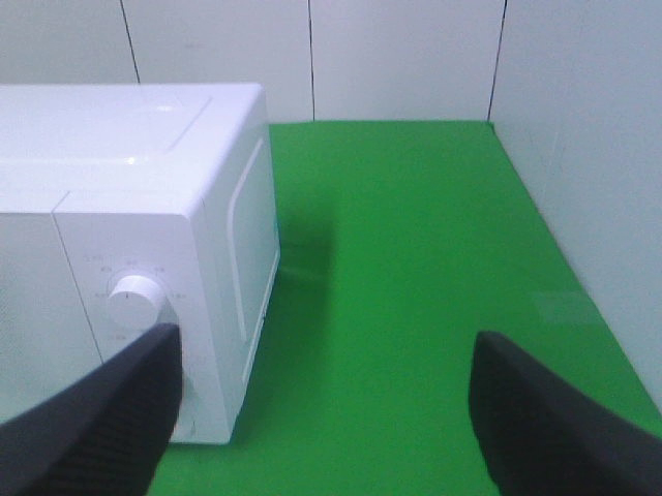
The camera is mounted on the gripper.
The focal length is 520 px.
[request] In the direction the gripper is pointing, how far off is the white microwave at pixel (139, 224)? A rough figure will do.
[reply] 0.22 m
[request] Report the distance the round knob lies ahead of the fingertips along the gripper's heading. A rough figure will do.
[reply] 0.22 m
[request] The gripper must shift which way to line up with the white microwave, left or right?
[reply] Left
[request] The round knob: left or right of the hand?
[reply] Left
